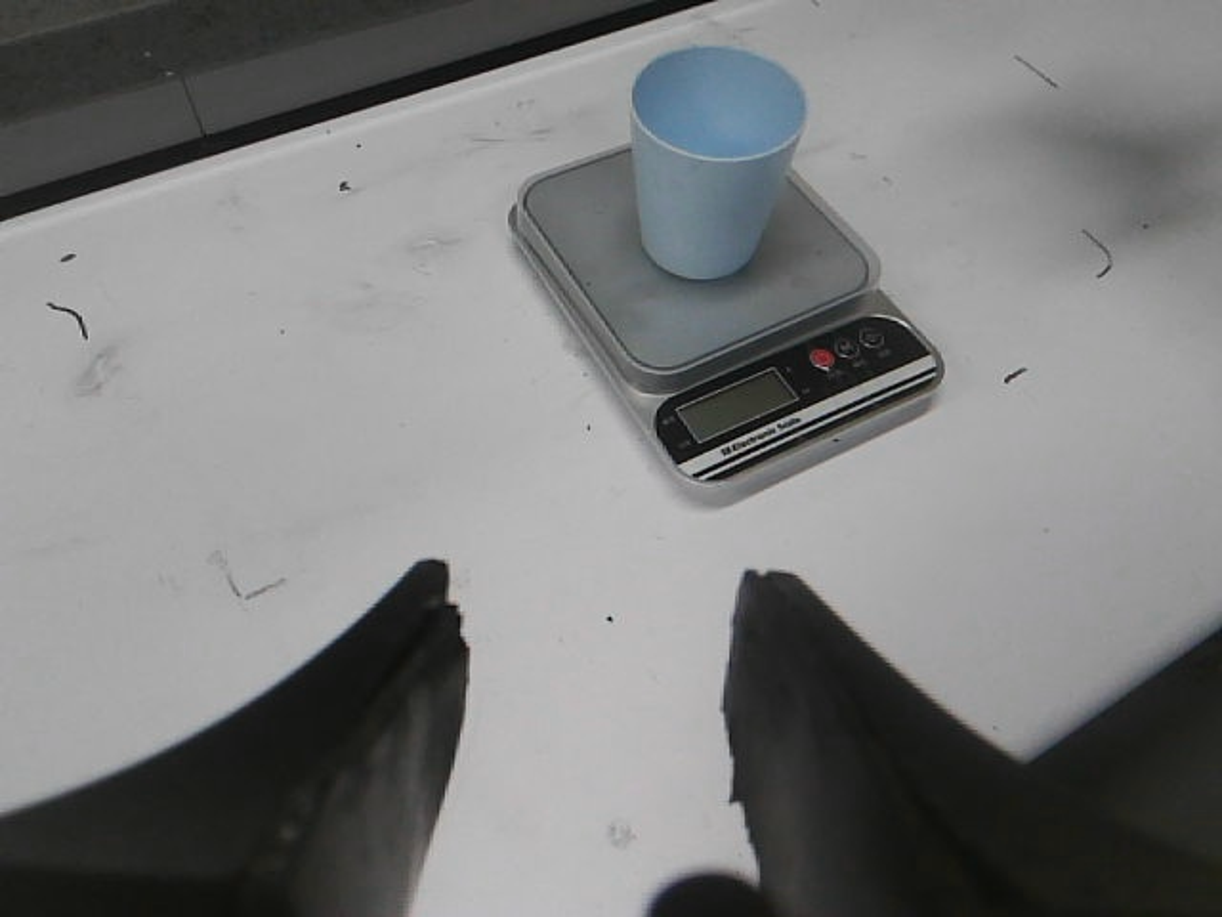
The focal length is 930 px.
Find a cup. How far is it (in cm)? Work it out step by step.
Position in the image: (718, 113)
Edges: (718, 46), (718, 276)
Size in pixels = 276 - 46 = 230 px
Physical size: about 10.0 cm
Distance from the camera = focal length * physical size / size in pixels = 930 * 10.0 / 230 = 40.4 cm
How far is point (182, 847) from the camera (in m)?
0.061
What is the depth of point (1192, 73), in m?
0.621
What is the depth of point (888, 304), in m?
0.465
